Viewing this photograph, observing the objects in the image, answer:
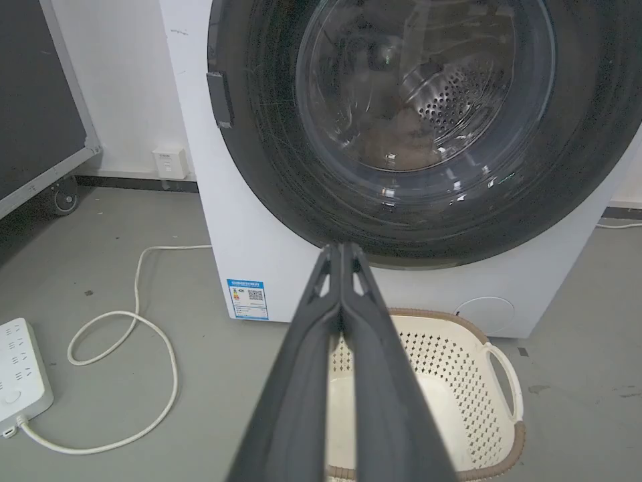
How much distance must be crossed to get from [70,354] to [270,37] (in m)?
0.704

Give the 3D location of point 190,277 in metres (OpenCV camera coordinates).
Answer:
(-0.323, 0.092, 0.844)

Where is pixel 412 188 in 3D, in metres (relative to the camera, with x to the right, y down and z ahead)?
(0.139, -0.079, 0.485)

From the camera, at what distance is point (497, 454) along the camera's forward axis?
400 mm

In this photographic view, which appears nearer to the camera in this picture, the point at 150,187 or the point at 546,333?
the point at 546,333

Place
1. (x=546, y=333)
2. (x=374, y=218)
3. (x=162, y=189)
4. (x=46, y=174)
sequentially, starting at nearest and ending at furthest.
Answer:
(x=374, y=218) → (x=546, y=333) → (x=46, y=174) → (x=162, y=189)

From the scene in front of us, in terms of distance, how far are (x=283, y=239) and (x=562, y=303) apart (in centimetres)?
69.2

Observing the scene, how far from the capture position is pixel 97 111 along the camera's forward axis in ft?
3.492

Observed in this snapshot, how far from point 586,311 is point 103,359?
1060 millimetres

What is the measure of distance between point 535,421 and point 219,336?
2.020ft

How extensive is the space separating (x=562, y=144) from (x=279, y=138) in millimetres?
352

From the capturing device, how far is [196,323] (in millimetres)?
729

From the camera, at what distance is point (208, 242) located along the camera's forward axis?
0.960m

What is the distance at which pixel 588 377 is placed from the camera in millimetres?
594

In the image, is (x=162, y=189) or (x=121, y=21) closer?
(x=121, y=21)

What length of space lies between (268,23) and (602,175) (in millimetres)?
433

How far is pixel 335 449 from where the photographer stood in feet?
1.621

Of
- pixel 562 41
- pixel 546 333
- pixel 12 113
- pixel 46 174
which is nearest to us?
pixel 562 41

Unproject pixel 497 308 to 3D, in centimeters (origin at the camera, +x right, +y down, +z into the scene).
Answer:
(33.0, 12.7, 59.0)

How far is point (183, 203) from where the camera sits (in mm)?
1142

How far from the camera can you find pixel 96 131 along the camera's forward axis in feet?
3.634

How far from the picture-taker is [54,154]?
96.3 cm

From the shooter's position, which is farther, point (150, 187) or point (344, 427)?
point (150, 187)
